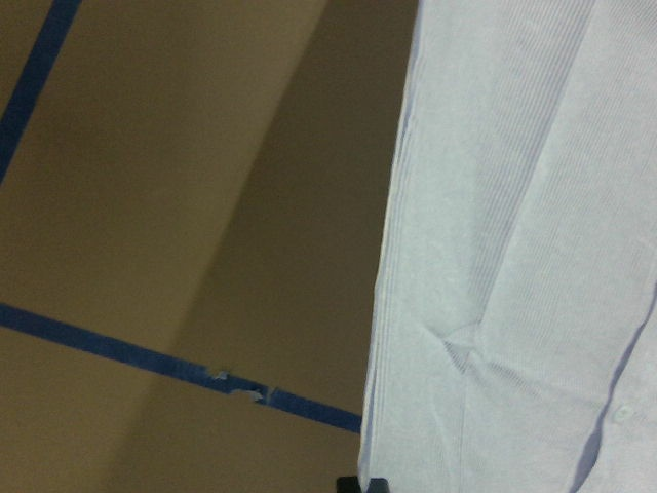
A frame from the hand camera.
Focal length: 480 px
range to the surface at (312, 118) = 24.9 cm
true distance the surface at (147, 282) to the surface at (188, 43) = 11.6 cm
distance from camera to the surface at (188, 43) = 22.8 cm
